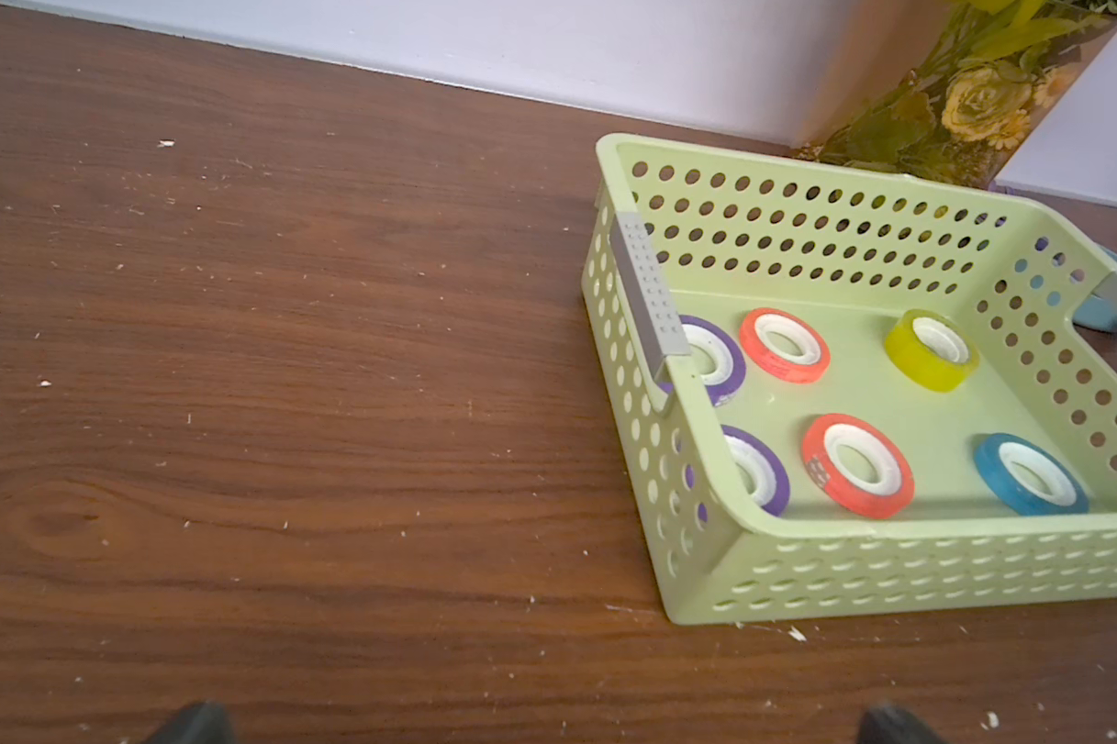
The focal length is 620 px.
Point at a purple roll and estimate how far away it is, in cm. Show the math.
Position in the image: (708, 338)
Edge pixels: (706, 320), (731, 396)
Apparent size = √((731 − 706)² + (396 − 320)²) = 80 px
Actual size ≈ 4.6 cm
Distance = focal length × actual size / apparent size = 620 × 4.6 / 80 = 35.6 cm
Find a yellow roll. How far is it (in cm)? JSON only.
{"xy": [928, 346], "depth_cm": 37.0}
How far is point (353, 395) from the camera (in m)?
0.277
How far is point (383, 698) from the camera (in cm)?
20.0
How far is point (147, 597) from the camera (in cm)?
20.5
